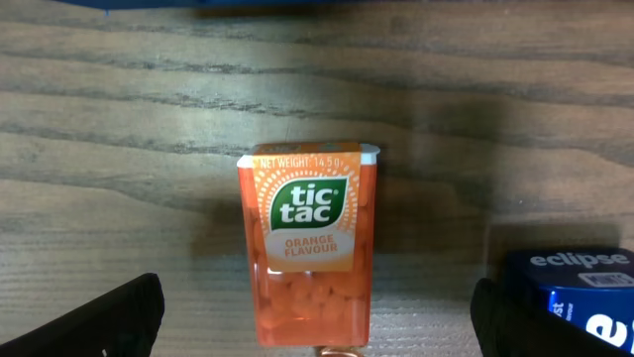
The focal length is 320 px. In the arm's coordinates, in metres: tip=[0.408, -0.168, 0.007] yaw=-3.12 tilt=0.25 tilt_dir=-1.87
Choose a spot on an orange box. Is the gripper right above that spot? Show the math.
Orange box: at (308, 239)
Going straight down, the gripper lands at: (311, 296)
Error right in the picture ≈ -0.002 m
Error up in the picture ≈ 0.020 m
Picture right, in the arm's axes = (cos(yaw), sin(yaw)) = (cos(-3.12), sin(-3.12)) = (-1.000, -0.022)
Picture up, in the arm's axes = (-sin(yaw), cos(yaw)) = (0.022, -1.000)
Move = error right × picture right + error up × picture up = -0.002 × (-1.000, -0.022) + 0.020 × (0.022, -1.000) = (0.002, -0.020) m
Target = tip + move = (0.408, -0.168) + (0.002, -0.020) = (0.410, -0.188) m
Length of the move = √(0.002² + (-0.020)²) = 0.02010 m
Lined up (within 0.02 m)? 0.02010 ≥ 0.02, so no
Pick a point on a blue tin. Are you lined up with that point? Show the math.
Blue tin: at (580, 288)
Going straight down, the gripper lands at: (311, 296)
Error right in the picture ≈ 0.071 m
Error up in the picture ≈ 0.009 m
Picture right, in the arm's axes = (cos(yaw), sin(yaw)) = (cos(-3.12), sin(-3.12)) = (-1.000, -0.022)
Picture up, in the arm's axes = (-sin(yaw), cos(yaw)) = (0.022, -1.000)
Move = error right × picture right + error up × picture up = 0.071 × (-1.000, -0.022) + 0.009 × (0.022, -1.000) = (-0.071, -0.011) m
Target = tip + move = (0.408, -0.168) + (-0.071, -0.011) = (0.337, -0.179) m
Length of the move = √((-0.071)² + (-0.011)²) = 0.072 m
Lined up (within 0.02 m)? 0.072 ≥ 0.02, so no
